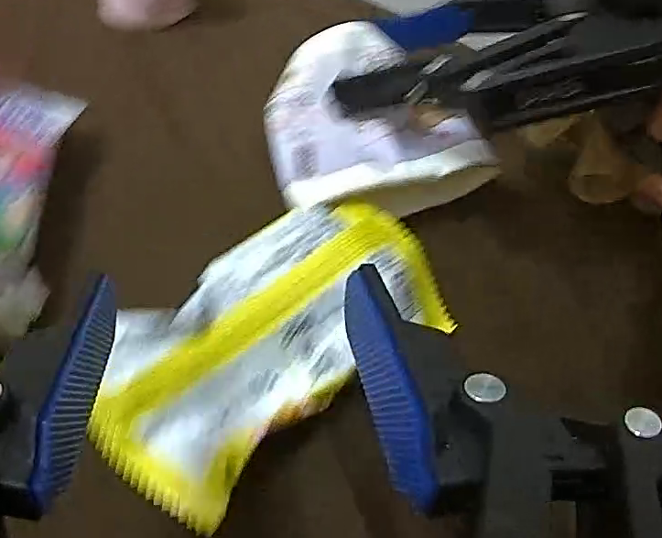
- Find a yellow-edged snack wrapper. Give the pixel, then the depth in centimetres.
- (x=279, y=343), 16.7 cm
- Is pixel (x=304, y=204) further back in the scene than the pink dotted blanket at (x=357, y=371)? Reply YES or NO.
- This photo doesn't show any pink dotted blanket.
